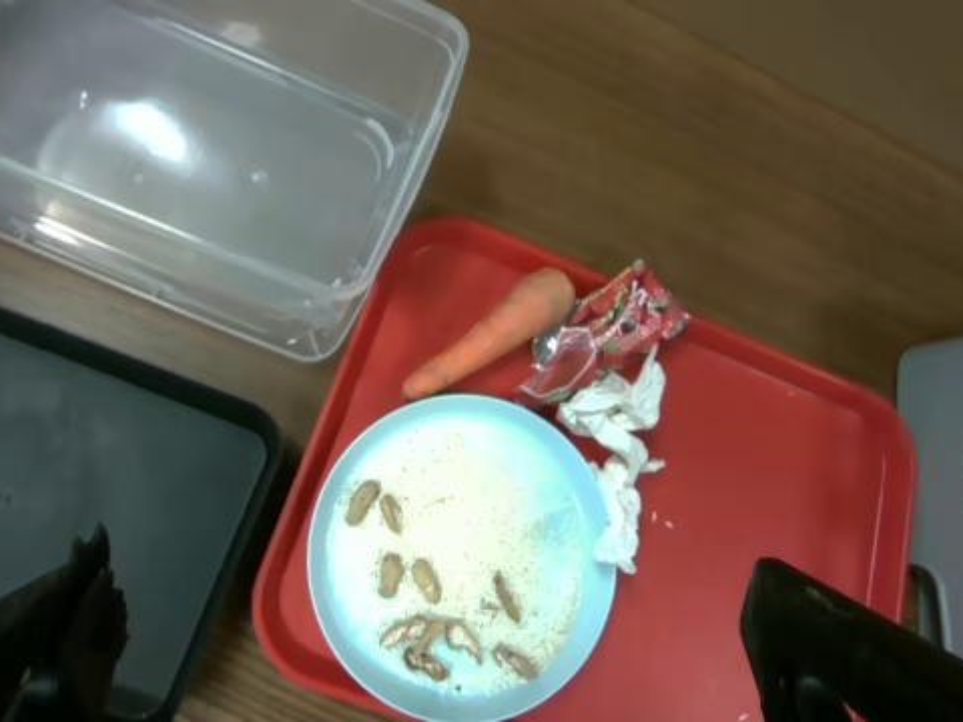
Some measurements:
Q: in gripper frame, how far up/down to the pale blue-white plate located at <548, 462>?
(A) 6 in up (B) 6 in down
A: B
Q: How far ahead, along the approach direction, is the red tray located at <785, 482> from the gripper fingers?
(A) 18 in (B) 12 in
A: B
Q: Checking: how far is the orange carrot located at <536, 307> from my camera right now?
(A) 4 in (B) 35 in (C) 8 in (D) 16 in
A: D
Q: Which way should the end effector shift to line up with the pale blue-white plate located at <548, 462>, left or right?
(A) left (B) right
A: B
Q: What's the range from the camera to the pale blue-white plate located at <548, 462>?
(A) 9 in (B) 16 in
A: B
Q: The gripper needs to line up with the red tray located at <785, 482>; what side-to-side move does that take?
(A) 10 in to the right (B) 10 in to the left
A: A
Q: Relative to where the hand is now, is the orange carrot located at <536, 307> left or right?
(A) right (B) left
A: A
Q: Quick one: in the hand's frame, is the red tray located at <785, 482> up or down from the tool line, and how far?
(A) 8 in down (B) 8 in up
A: A
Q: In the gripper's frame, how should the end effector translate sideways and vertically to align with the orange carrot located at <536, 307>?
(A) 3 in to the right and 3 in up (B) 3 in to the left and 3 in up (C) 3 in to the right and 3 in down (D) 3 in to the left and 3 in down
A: C
